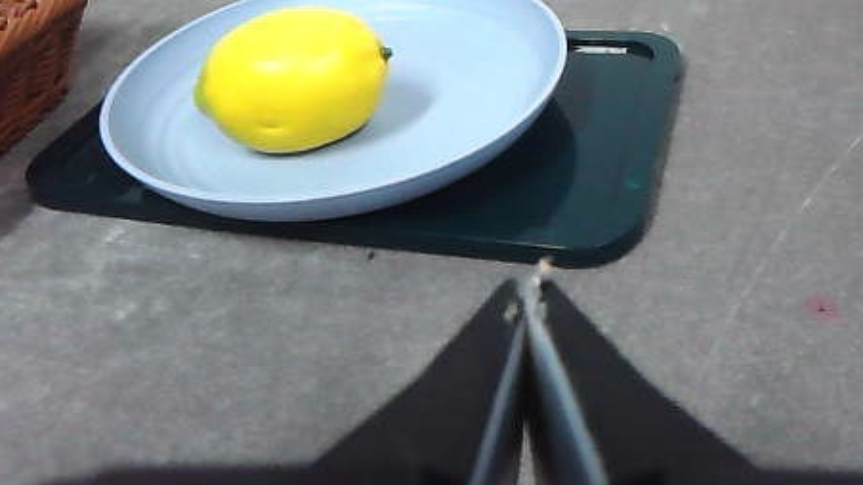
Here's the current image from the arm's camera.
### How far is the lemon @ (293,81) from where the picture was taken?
Roughly 33.6 cm.

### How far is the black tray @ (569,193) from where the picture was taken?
Roughly 33.5 cm.

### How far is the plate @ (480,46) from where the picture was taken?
Roughly 41.6 cm.

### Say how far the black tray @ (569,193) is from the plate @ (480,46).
Approximately 11.2 cm.

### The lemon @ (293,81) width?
7.5 cm

